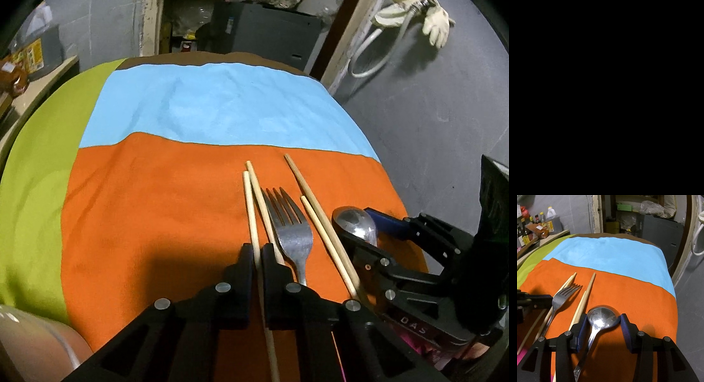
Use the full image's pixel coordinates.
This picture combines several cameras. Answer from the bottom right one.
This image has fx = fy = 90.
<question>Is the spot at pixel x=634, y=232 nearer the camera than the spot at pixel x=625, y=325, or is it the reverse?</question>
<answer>spot at pixel x=625, y=325</answer>
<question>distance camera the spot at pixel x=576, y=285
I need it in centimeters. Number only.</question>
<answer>15.3</answer>
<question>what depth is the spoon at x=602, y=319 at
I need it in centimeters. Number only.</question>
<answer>10.2</answer>
